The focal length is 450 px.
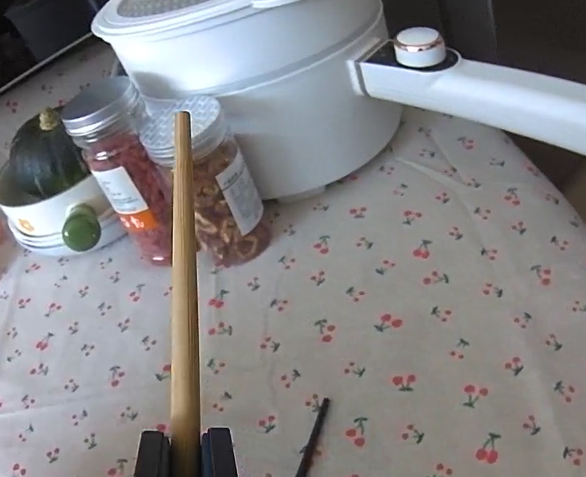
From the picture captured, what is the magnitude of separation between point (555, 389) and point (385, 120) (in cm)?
25.1

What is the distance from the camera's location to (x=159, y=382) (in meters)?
0.345

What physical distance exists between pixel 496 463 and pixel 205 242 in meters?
0.257

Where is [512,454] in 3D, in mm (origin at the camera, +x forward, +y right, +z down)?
(253, 120, 108)

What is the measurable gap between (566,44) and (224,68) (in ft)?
1.795

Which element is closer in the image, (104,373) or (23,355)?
(104,373)

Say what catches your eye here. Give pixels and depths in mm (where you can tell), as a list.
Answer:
- green squash (43, 156): 430 mm
- light wooden chopstick (184, 276)
- cherry-print tablecloth (441, 356): 309 mm
- white electric pot (259, 50): 344 mm

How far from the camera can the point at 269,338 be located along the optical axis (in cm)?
35.1

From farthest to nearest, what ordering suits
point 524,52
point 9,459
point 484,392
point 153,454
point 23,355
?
1. point 524,52
2. point 23,355
3. point 9,459
4. point 484,392
5. point 153,454

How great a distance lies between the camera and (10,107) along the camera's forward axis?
0.589m

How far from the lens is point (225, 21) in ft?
1.069

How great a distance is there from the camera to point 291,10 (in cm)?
32.9

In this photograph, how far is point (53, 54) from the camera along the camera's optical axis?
57.3cm

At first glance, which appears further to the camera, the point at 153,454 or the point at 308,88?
the point at 308,88

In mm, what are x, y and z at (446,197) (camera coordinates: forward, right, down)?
(406, 119, -33)

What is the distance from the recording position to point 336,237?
15.92 inches

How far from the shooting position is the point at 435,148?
1.475 feet

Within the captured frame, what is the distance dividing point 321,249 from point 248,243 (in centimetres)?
5.5
